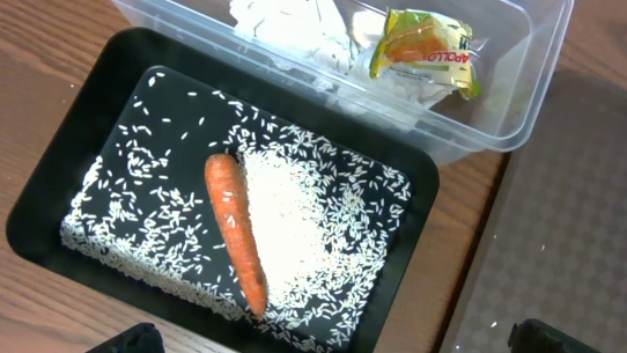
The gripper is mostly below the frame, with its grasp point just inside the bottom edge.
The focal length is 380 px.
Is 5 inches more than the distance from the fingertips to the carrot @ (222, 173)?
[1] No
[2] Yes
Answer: [1] No
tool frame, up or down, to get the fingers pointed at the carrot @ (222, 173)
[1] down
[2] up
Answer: [1] down
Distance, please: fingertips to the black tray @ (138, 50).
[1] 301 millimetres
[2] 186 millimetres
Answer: [1] 301 millimetres
